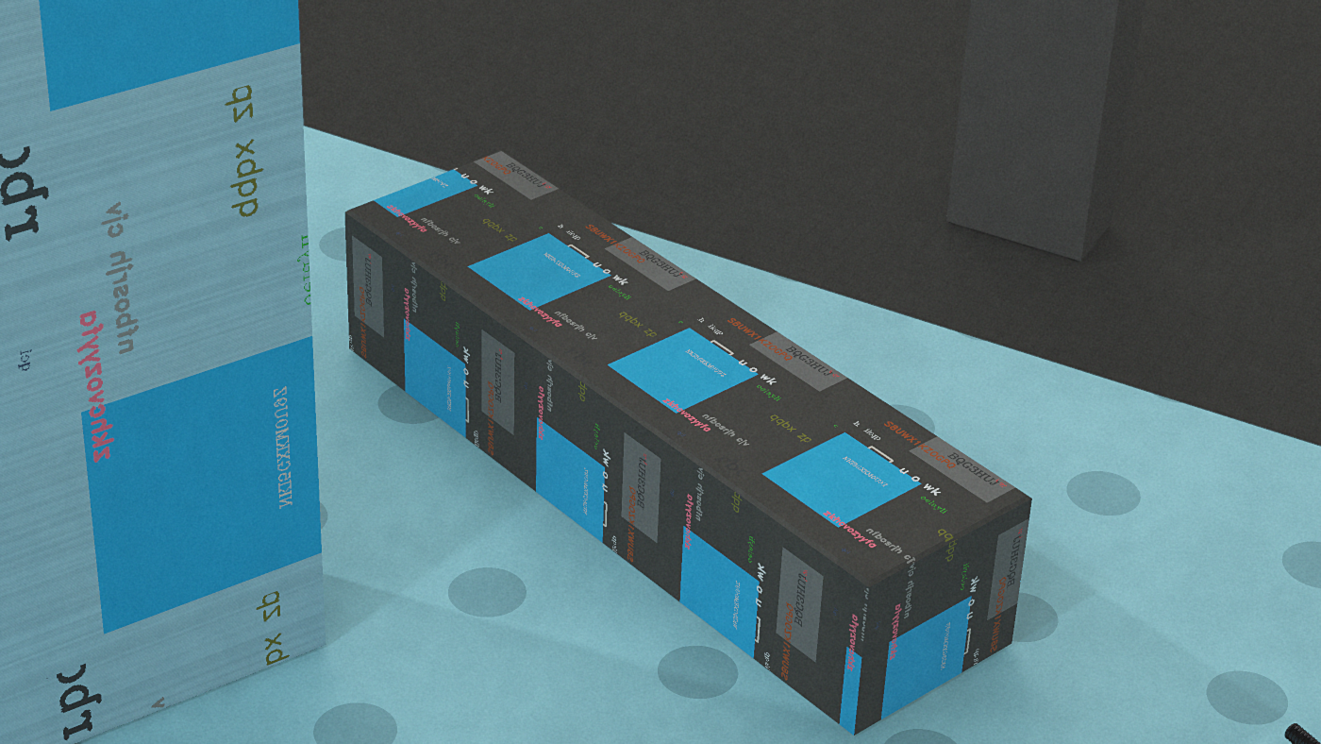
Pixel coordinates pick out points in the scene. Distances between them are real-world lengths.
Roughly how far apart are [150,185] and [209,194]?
0.042ft

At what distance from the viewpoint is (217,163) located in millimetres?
505

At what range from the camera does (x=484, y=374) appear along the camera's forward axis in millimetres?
629

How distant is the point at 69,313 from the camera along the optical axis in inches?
19.78

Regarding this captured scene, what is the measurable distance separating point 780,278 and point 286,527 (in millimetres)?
191

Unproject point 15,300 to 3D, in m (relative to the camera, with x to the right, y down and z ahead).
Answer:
(-0.115, -0.013, 0.494)

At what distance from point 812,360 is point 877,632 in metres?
0.077

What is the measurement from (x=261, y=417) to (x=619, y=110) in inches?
80.20

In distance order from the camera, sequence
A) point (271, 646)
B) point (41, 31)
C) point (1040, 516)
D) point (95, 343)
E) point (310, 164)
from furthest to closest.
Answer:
point (310, 164)
point (1040, 516)
point (271, 646)
point (95, 343)
point (41, 31)

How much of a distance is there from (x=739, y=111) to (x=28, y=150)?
2.107 metres

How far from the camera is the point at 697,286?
2.065 ft

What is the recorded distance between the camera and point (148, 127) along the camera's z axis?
492mm

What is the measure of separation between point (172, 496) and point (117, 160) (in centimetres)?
7.7

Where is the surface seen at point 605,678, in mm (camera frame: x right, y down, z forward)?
(-12, 64, 579)

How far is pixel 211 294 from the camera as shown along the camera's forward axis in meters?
0.519

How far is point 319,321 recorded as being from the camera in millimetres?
685

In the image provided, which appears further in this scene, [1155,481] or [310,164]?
[310,164]

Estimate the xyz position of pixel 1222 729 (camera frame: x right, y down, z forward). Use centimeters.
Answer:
(11.6, 7.4, 57.3)

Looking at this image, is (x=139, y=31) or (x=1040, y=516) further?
(x=1040, y=516)

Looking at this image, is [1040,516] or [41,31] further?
[1040,516]

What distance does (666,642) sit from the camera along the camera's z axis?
0.589 metres

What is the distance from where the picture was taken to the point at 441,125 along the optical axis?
252.9 centimetres

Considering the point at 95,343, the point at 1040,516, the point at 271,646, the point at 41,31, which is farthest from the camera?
the point at 1040,516
